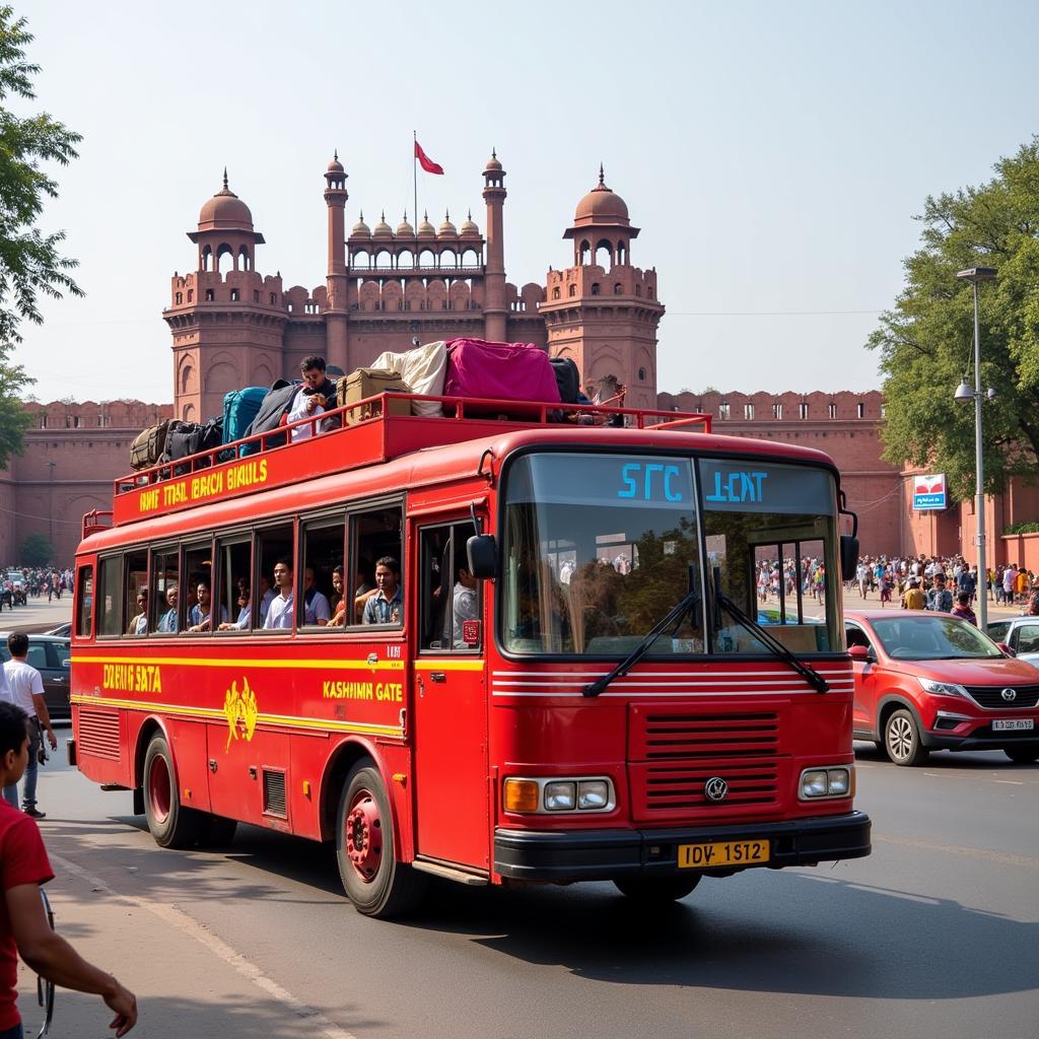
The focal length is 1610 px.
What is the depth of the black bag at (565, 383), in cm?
944.5
